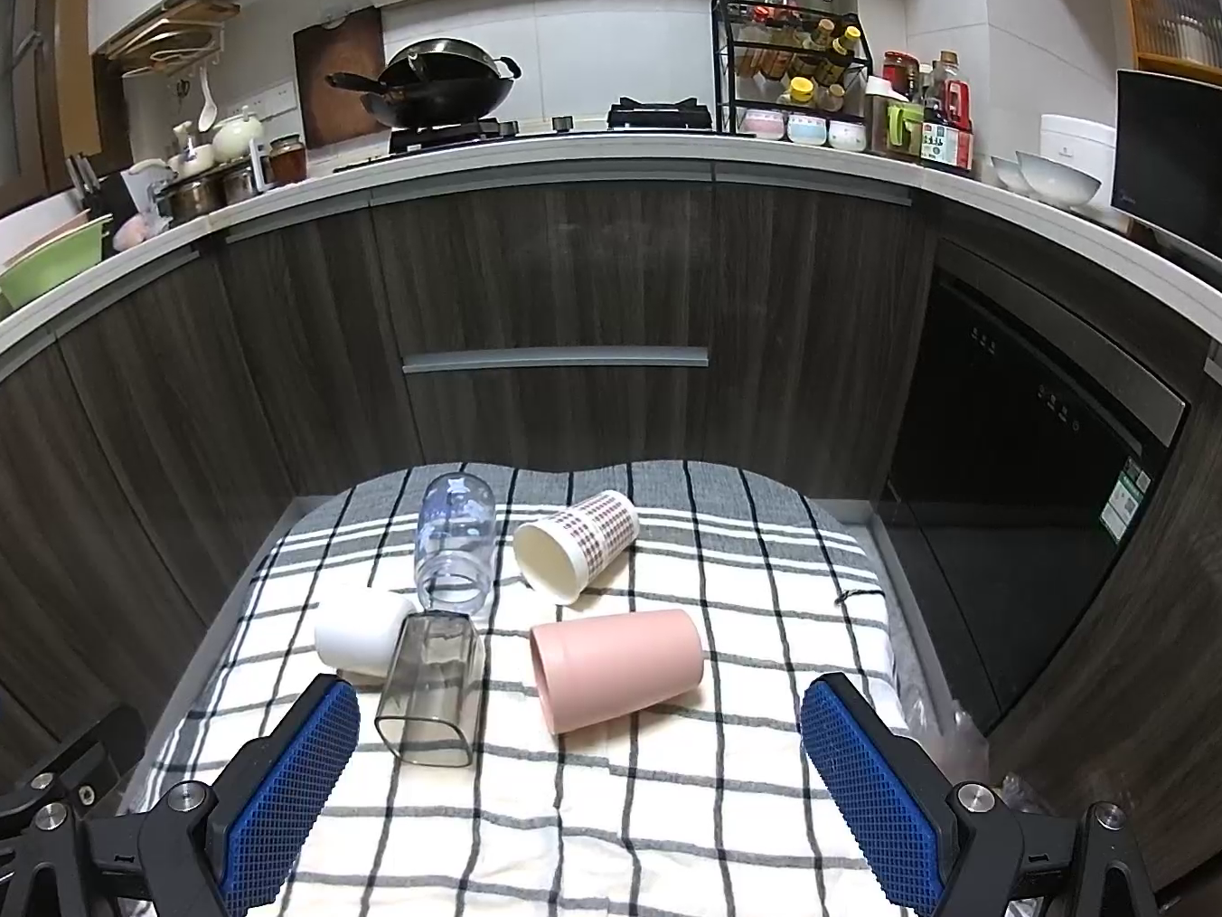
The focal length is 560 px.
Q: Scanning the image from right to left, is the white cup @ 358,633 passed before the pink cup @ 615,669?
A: No.
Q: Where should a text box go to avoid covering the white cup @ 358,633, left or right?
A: Right.
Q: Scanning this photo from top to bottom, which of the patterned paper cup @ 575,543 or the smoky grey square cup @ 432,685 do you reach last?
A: The smoky grey square cup.
